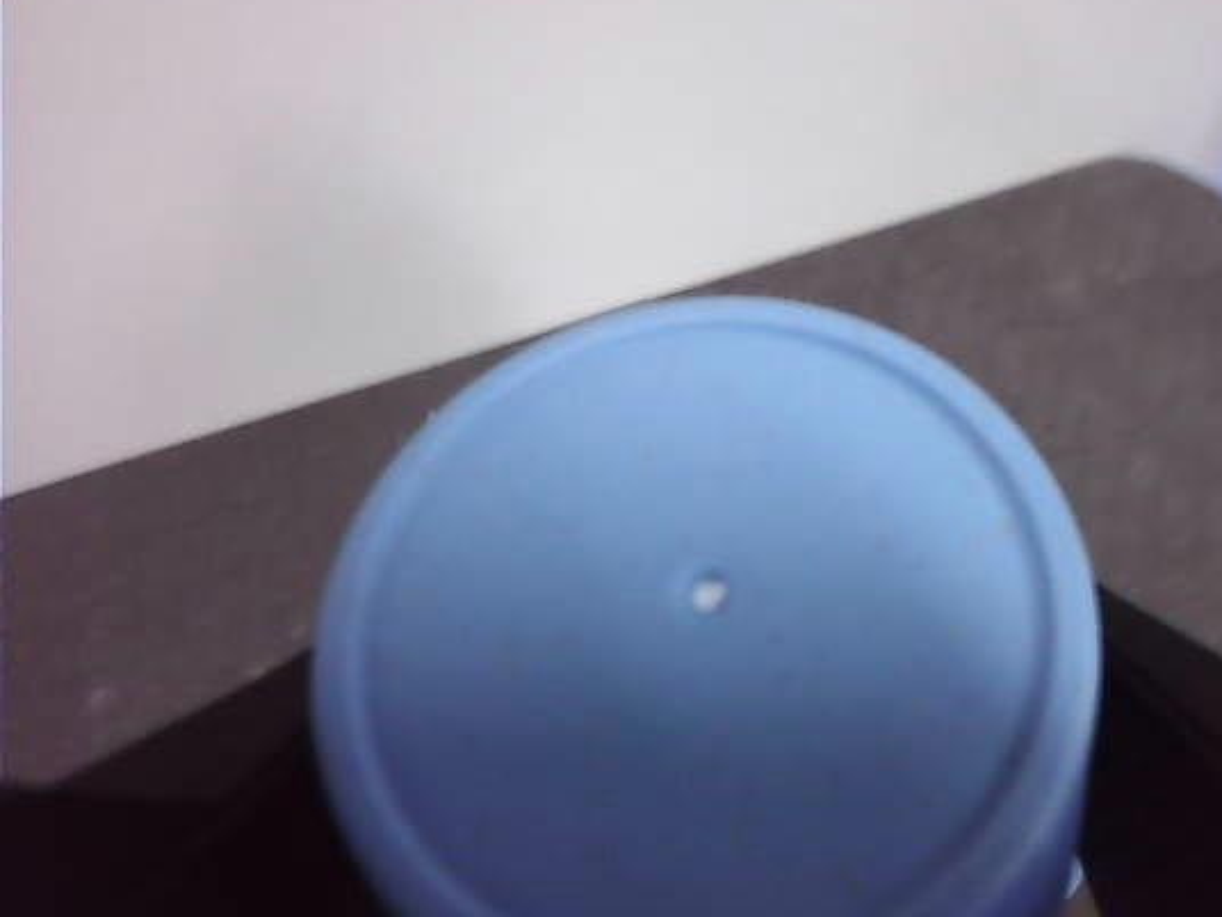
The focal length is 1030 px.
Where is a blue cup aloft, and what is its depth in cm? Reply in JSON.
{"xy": [712, 621], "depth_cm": 8.1}
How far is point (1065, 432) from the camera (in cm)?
73.1
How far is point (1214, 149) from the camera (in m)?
1.091
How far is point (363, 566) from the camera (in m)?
0.084
